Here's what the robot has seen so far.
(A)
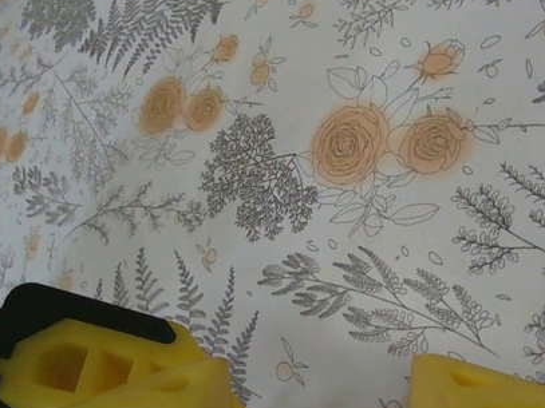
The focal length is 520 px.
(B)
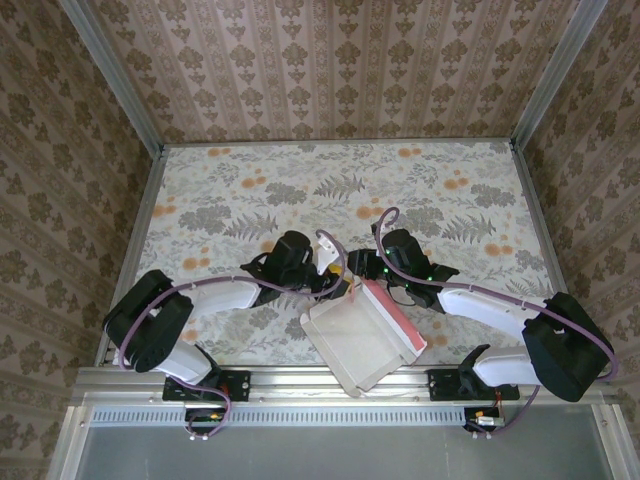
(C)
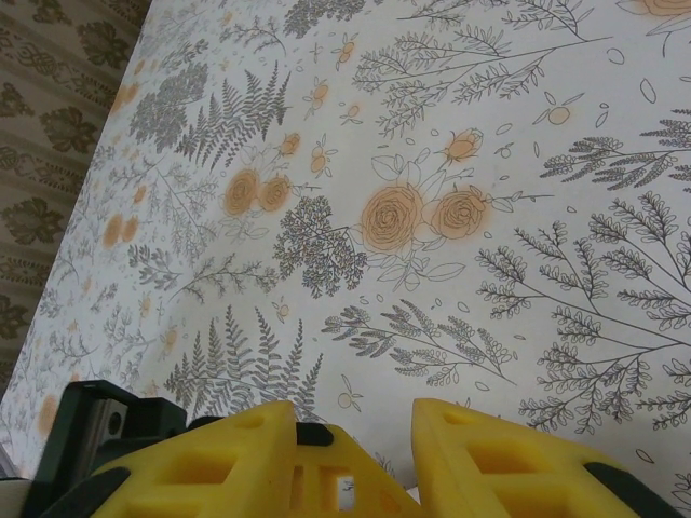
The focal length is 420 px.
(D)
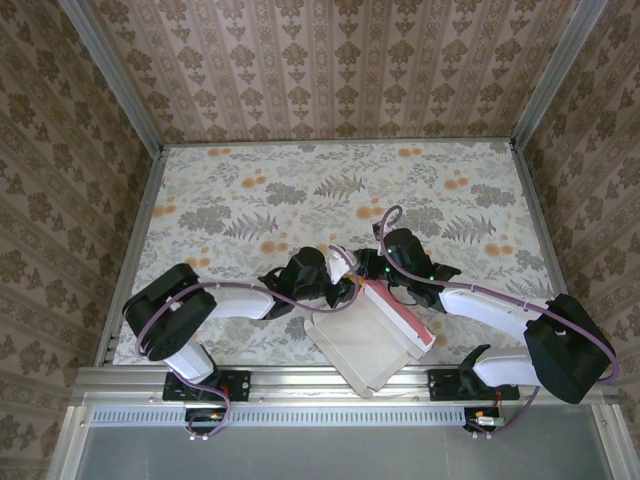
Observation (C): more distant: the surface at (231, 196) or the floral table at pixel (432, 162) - The surface at (231, 196)
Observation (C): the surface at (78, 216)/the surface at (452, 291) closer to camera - The surface at (452, 291)
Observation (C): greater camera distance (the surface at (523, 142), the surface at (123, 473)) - The surface at (523, 142)
